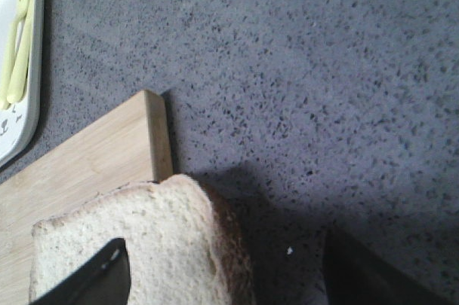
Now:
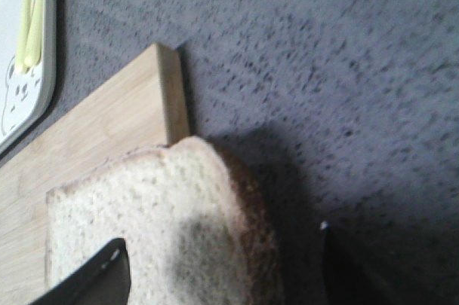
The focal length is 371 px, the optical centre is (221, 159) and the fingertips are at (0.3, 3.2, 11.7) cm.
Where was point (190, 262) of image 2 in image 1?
[176, 285]
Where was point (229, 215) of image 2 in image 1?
[212, 241]
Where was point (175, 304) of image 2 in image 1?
out of view
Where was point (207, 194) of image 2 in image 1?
[192, 224]
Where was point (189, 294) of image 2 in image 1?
out of view
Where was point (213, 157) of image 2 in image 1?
[198, 192]
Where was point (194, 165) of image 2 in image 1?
[181, 198]
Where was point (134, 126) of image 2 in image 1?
[122, 163]
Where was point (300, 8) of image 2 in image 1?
[270, 68]
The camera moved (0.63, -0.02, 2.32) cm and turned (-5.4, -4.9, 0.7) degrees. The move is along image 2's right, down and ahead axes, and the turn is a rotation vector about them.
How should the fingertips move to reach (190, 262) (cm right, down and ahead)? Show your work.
Match in image 1: (176, 285)
Lens distortion: small
Without the rotation = (176, 285) rotated by (5.4, 4.9, -0.7) degrees = (210, 247)
Disparity in x = 210 - 190 = 20 px
Pixels from centre = 210 - 221 = -11 px
Depth = (focal length * move right - pixels from centre * move ahead) / disparity = (371 * 0.63 - (-11) * 2.32) / 20 = (233.73 - (-25.52)) / 20 = 259.25 / 20 = 13.0 cm
Right of the camera = (x - centre x) * depth / focal length = (190 - 221) * 13.0 / 371 = -1.1 cm
Down from the camera = (y - centre y) * depth / focal length = (262 - 159) * 13.0 / 371 = 3.6 cm
From the fingertips = (right, down, depth) - fingertips = (-1.1, 3.6, 13.0) - (0.3, 3.2, 11.7) = (-1.4, 0.4, 1.3) cm
Between the fingers? maybe
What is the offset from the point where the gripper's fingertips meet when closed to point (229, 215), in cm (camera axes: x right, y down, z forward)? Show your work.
Match in image 1: (212, 241)
Lens distortion: small
Without the rotation = (212, 241) rotated by (5.4, 4.9, -0.7) degrees = (244, 205)
Disparity in x = 244 - 229 = 15 px
Pixels from centre = 244 - 221 = 23 px
Depth = (focal length * move right - pixels from centre * move ahead) / disparity = (371 * 0.63 - 23 * 2.32) / 15 = (233.73 - 53.36) / 15 = 180.37 / 15 = 12.0 cm
Right of the camera = (x - centre x) * depth / focal length = (229 - 221) * 12.0 / 371 = 0.3 cm
Down from the camera = (y - centre y) * depth / focal length = (215 - 159) * 12.0 / 371 = 1.8 cm
From the fingertips = (right, down, depth) - fingertips = (0.3, 1.8, 12.0) - (0.3, 3.2, 11.7) = (0.0, -1.4, 0.3) cm
Between the fingers? maybe
